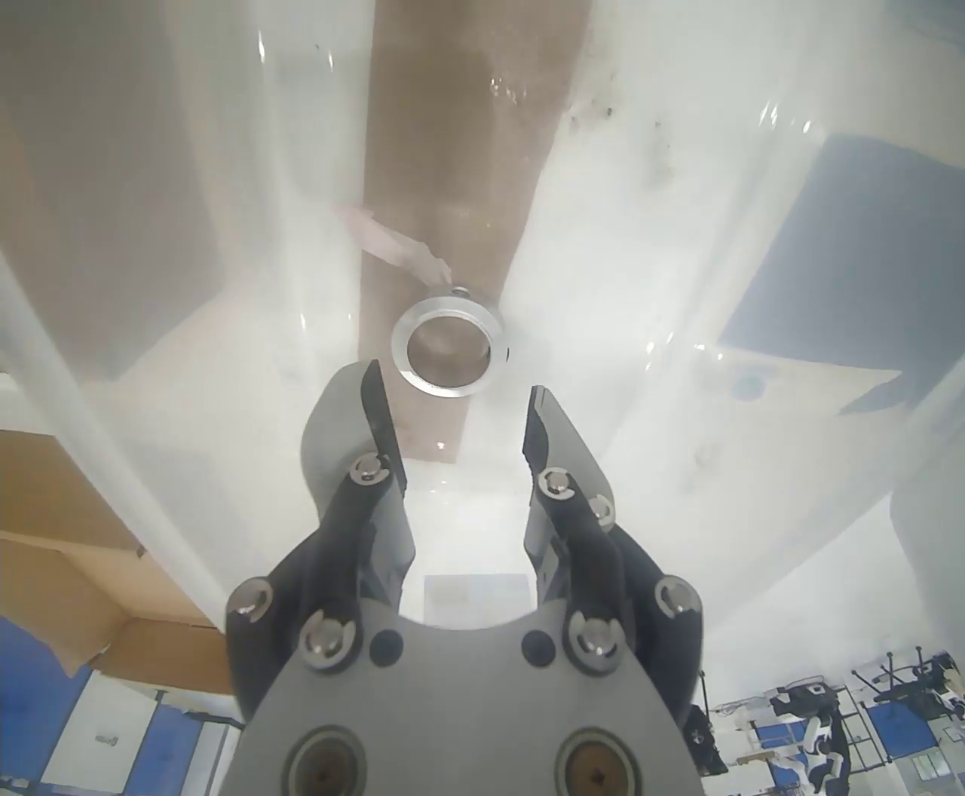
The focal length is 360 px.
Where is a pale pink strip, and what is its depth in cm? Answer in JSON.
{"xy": [393, 246], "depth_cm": 14.3}
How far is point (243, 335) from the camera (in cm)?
16.8
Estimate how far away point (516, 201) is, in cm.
13.2
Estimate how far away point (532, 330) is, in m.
0.17
